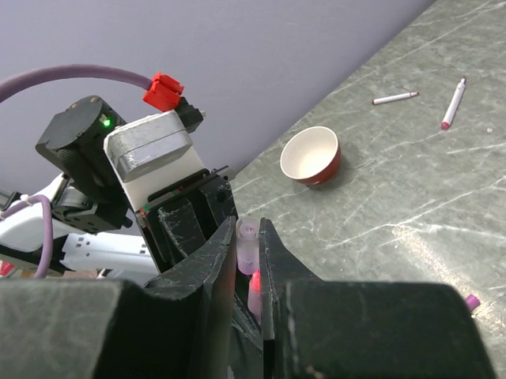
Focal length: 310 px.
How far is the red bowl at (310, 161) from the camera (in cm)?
60.5
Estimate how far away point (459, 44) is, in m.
0.585
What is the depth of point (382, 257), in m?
0.463
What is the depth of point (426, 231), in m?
0.447
